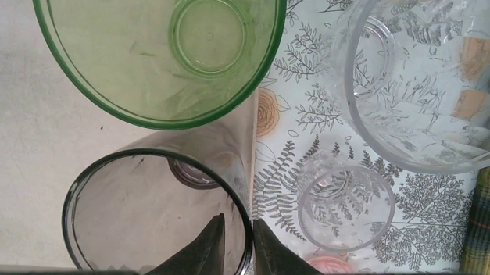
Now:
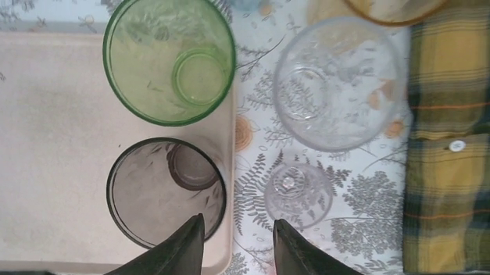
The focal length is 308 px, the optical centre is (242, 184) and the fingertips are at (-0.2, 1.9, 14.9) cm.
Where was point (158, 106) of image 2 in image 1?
[146, 83]
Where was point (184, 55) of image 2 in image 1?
[187, 0]
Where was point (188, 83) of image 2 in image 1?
[193, 41]
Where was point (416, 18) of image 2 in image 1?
out of view
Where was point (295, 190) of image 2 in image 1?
[331, 188]
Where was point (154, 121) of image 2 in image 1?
[135, 119]
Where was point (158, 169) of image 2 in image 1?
[154, 164]
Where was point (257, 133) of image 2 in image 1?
[286, 113]
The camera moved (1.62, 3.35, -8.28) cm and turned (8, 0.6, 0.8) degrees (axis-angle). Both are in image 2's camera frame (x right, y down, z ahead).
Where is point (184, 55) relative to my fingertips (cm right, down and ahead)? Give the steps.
In image 1: (187, 0)
Lens distortion: small
Without the rotation = (187, 0) rotated by (-8, -0.6, -0.8) degrees = (185, 55)
Disparity in x = 185 − 184 = 1 px, too small to triangulate
Depth by eye ≈ 19.3 cm
Right of the camera = (x − centre x) × depth / focal length = (184 − 242) × 19.3 / 308 = -3.6 cm
Down from the camera = (y − centre y) × depth / focal length = (55 − 184) × 19.3 / 308 = -8.1 cm
From the fingertips = (right, down, depth) − fingertips = (-3.6, -8.1, 19.3) − (-0.2, 1.9, 14.9) = (-3.4, -10.0, 4.4) cm
Between the fingers? no
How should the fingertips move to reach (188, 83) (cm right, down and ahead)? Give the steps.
In image 1: (193, 41)
Lens distortion: small
Without the rotation = (193, 41) rotated by (-8, -0.6, -0.8) degrees = (191, 91)
Disparity in y = 91 − 83 = 8 px, too small to triangulate
Depth by eye ≈ 19.5 cm
Right of the camera = (x − centre x) × depth / focal length = (188 − 242) × 19.5 / 308 = -3.4 cm
Down from the camera = (y − centre y) × depth / focal length = (83 − 184) × 19.5 / 308 = -6.4 cm
From the fingertips = (right, down, depth) − fingertips = (-3.4, -6.4, 19.5) − (-0.2, 1.9, 14.9) = (-3.2, -8.3, 4.6) cm
Between the fingers? no
